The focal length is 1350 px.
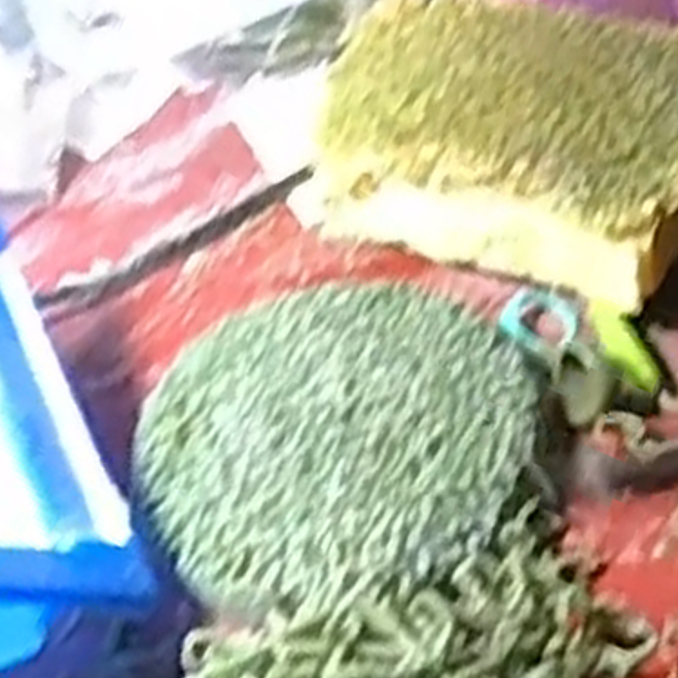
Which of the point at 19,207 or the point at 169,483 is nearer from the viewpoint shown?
the point at 169,483

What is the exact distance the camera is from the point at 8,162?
0.457 m

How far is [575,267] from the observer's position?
0.388m

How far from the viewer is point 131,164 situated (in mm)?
484

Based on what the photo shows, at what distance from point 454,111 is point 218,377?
10.6 centimetres

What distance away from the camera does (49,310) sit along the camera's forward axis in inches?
17.00

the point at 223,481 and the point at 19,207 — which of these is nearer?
the point at 223,481

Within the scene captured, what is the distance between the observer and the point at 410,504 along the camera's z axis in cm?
33.8

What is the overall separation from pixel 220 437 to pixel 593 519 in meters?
0.100

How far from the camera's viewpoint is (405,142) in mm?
399

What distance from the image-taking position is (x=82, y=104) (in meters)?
0.510

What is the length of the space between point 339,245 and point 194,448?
103 mm

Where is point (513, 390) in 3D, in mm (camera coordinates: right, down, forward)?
(46, 14, 360)

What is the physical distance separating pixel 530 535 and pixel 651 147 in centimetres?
11.9

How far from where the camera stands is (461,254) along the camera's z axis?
41.1 centimetres

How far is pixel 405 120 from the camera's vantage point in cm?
40.7

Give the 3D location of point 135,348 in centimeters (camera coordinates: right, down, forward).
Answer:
(-6.1, 0.2, 42.3)

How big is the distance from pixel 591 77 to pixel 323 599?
17.6 cm

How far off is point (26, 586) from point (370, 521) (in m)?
0.082

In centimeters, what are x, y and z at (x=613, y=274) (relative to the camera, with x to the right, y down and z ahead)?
(7.8, -1.8, 38.1)
